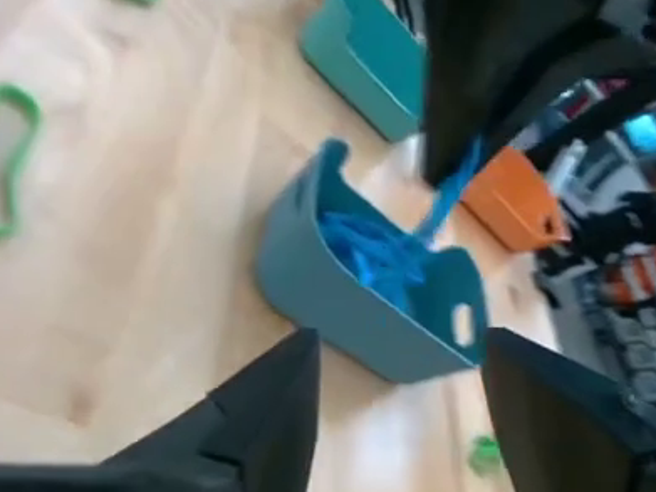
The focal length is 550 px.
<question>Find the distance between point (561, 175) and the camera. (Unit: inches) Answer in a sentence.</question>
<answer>The distance from the camera to point (561, 175) is 29.0 inches.</answer>
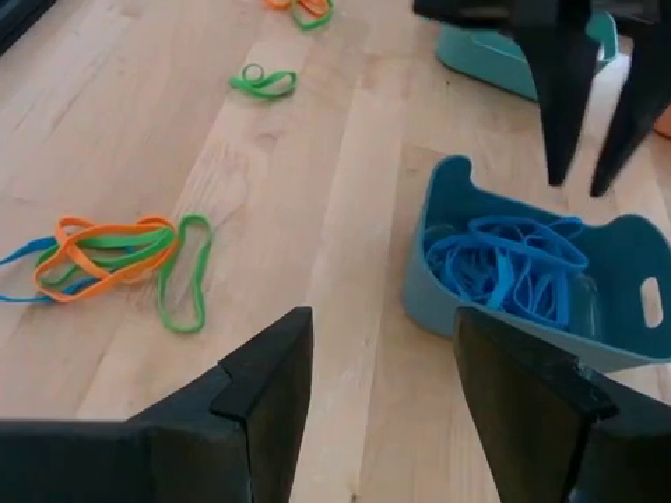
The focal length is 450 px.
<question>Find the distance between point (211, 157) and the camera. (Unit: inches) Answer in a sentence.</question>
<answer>The distance from the camera to point (211, 157) is 12.4 inches.</answer>
